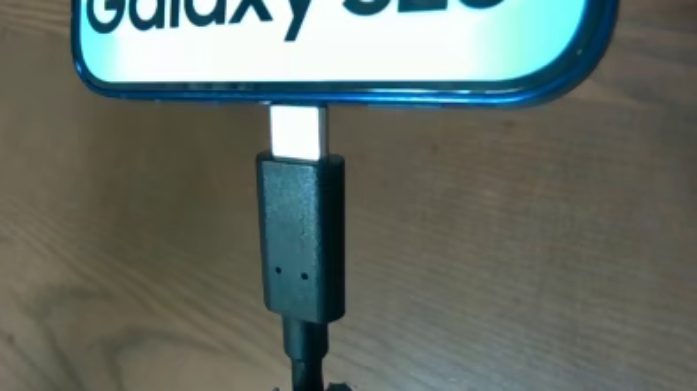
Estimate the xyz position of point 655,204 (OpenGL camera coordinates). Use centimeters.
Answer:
(13.0, -0.4, -25.7)

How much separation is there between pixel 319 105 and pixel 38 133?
487 millimetres

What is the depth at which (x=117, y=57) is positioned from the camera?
0.284ft

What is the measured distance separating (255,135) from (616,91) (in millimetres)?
203

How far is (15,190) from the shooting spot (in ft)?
1.57

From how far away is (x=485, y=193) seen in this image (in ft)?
0.95

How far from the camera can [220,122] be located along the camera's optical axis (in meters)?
0.39

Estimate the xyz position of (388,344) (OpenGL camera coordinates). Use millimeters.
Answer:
(20, -76, -292)

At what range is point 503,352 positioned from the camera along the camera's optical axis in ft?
0.88

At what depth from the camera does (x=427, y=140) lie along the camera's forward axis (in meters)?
0.31

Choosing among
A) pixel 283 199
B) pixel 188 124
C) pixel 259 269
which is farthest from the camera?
pixel 188 124

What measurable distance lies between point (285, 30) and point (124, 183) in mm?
374

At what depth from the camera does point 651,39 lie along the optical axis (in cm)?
27.6

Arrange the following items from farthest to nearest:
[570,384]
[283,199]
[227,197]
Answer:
[227,197]
[570,384]
[283,199]

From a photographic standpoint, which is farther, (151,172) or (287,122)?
(151,172)

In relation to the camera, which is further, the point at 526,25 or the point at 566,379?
the point at 566,379

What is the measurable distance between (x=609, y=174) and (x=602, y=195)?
10mm

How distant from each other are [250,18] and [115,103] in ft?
1.33

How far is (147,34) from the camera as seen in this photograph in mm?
84

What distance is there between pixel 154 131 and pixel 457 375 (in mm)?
273

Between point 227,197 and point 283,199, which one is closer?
point 283,199

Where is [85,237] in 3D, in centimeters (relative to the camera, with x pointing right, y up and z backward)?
(-20.1, -3.2, -42.0)

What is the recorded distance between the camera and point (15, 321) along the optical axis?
17.12 inches
